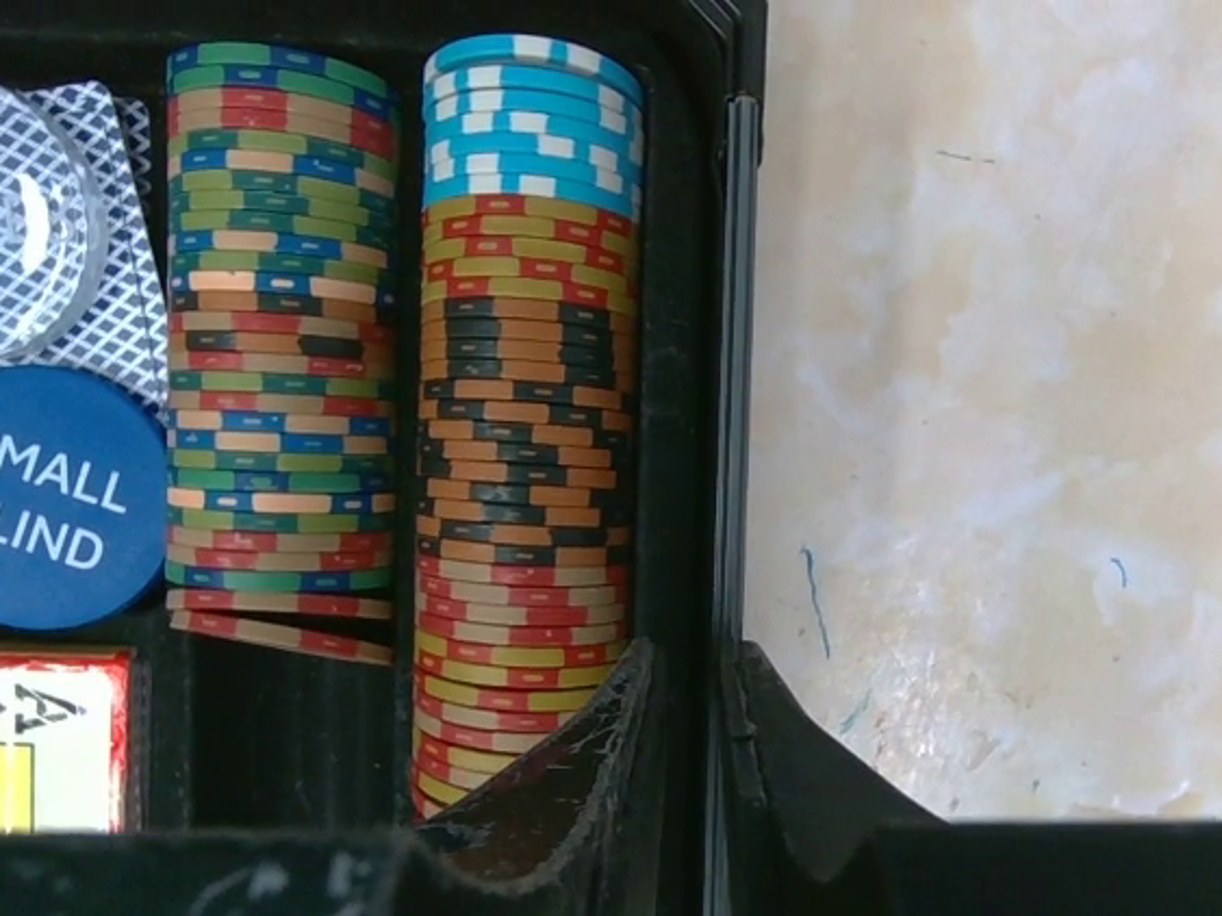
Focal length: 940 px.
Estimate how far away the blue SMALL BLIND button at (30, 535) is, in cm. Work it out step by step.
Physical size ≈ 4.8 cm
Endpoints: (30, 365), (30, 628)
Size in the image = 628 − 365 = 263 px
Distance from the camera = focal length × physical size / size in the image = 940 × 4.8 / 263 = 17.2 cm
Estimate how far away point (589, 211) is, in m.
0.16
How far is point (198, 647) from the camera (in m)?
0.18
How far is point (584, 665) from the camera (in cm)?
16.1
